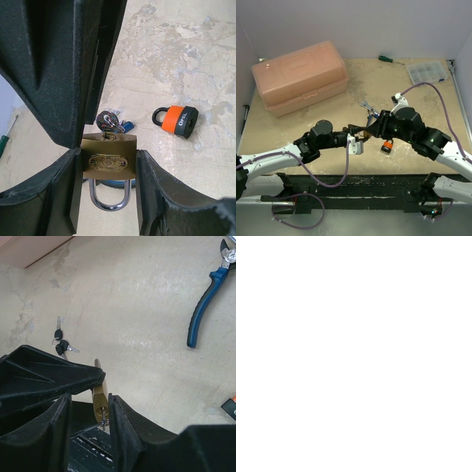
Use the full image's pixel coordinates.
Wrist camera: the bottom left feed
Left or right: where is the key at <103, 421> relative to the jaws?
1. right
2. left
1
